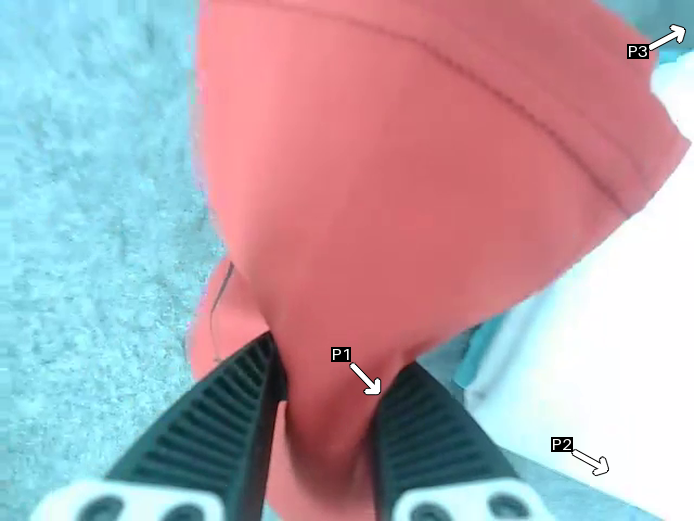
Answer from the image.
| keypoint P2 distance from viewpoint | 19.4cm. |
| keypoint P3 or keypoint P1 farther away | Keypoint P3. |
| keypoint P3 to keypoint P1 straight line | 21.2cm. |
